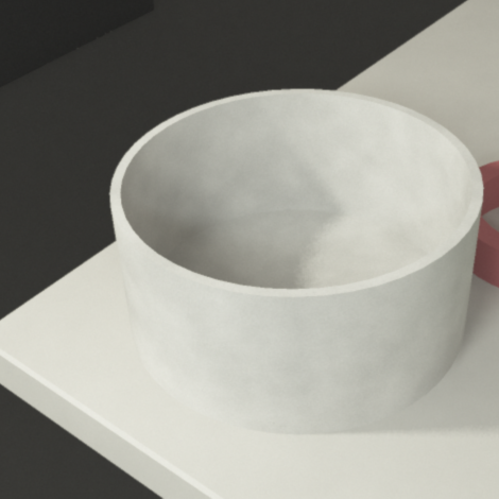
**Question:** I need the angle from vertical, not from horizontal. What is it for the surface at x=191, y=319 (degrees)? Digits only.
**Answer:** 0

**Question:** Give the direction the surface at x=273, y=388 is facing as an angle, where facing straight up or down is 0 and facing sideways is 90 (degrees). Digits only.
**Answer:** 90

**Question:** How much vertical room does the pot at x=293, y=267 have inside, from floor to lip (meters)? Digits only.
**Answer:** 0.08

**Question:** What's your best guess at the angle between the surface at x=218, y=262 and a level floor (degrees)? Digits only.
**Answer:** 0

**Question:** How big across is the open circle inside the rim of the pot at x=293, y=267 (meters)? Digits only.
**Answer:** 0.16

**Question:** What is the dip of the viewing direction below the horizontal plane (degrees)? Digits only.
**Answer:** 38

